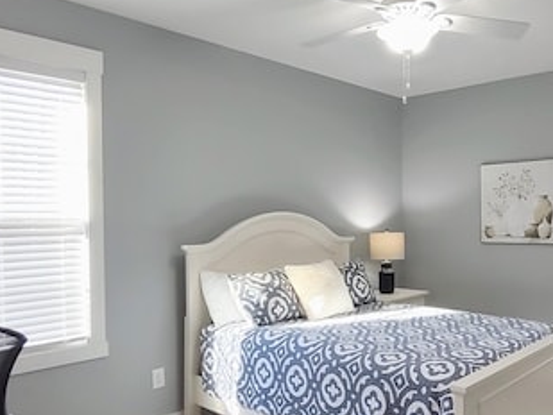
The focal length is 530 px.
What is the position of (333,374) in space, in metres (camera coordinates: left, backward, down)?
(-0.29, -2.54, 0.82)

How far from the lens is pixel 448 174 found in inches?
192

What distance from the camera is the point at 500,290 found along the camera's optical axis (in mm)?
4442

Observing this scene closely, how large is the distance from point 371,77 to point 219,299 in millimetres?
2369

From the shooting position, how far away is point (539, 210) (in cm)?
414

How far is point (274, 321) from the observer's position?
3.44 m

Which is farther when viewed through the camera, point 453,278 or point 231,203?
point 453,278

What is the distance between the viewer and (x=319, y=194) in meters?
4.57

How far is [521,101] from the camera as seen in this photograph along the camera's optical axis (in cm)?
430

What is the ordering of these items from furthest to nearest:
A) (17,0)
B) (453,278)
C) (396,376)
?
(453,278) > (17,0) > (396,376)

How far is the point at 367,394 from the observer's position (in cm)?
235

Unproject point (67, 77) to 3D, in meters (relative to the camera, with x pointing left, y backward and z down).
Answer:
(1.13, -3.31, -0.72)

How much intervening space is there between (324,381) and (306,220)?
1.84 meters

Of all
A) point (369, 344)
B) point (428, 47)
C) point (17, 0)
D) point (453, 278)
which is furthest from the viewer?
point (453, 278)

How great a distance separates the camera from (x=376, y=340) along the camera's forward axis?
275cm

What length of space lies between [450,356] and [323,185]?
246 cm

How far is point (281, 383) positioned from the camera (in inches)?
112

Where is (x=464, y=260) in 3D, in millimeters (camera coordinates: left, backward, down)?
(-1771, -4740, 498)

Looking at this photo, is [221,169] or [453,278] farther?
[453,278]

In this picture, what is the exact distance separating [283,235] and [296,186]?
19.4 inches

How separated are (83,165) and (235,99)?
47.2 inches

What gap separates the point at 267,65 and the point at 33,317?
7.74 ft

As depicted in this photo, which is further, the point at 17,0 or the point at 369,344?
the point at 17,0
